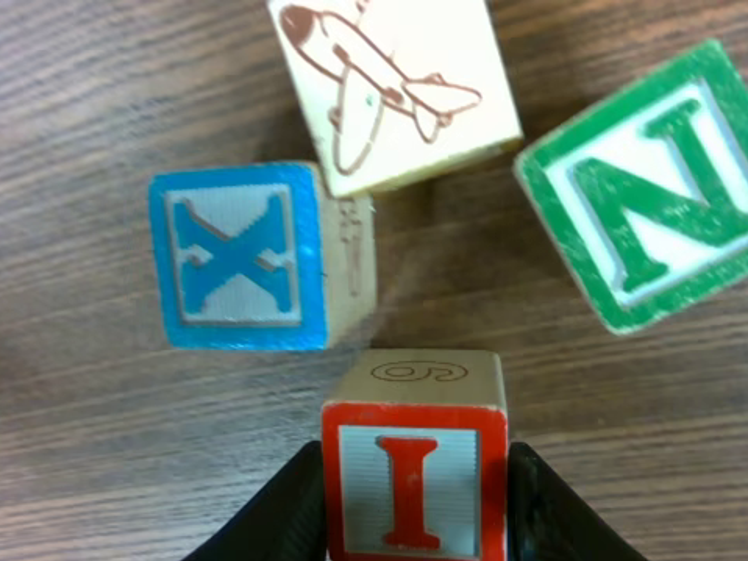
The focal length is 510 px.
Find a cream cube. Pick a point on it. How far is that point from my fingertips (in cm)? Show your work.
Where the fingertips would meet: at (417, 465), depth ≈ 9.5 cm
Cream cube: at (391, 86), depth ≈ 7.1 cm
Forward = object depth − fingertip depth = 7.1 − 9.5 = -2.4 cm
Right of the fingertips ≈ -0.4 cm
Down from the fingertips ≈ -6.2 cm
Straight-line distance = √(forward² + right² + down²) = √((-2.4)² + (-0.4)² + (-6.2)²) = 6.7 cm
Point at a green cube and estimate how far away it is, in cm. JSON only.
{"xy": [666, 188], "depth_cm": 6.7}
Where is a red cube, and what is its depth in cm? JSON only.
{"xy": [413, 469], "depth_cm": 8.1}
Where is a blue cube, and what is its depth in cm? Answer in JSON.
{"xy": [241, 260], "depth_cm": 8.1}
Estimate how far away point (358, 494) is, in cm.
8.3
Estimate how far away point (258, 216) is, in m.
0.079
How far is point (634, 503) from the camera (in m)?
0.106
